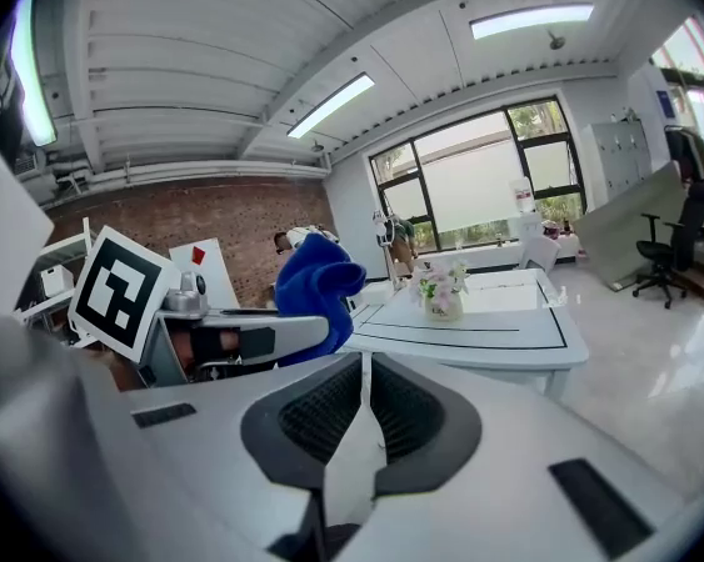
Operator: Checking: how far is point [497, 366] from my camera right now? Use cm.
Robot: 33.1cm
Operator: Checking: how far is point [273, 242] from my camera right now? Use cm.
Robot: 306.3cm
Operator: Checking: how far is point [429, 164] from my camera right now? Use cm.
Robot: 281.4cm
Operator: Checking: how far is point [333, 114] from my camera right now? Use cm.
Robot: 214.5cm
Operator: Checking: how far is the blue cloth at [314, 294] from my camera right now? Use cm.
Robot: 16.6cm
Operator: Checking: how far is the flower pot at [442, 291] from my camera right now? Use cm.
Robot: 49.8cm
